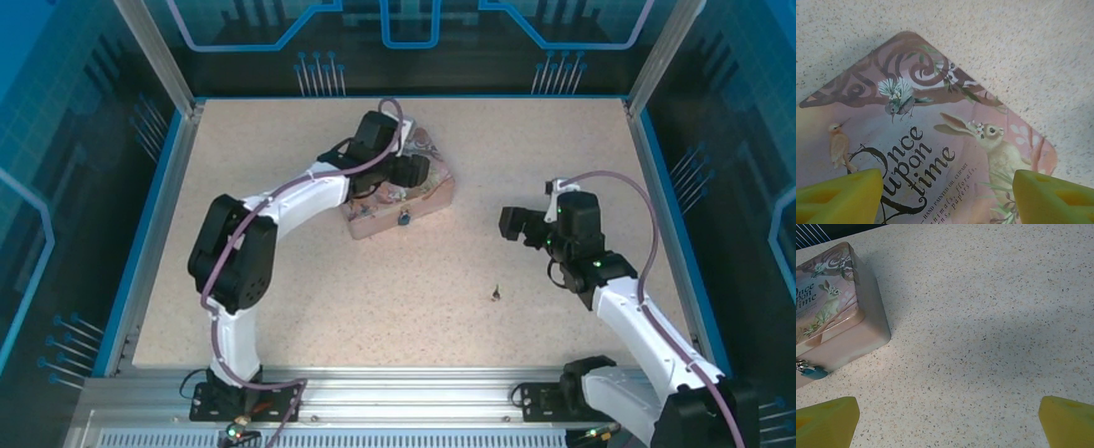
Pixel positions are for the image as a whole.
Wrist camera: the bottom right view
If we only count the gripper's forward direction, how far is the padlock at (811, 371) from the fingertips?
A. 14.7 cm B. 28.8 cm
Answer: A.
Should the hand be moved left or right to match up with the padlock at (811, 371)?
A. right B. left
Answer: B.
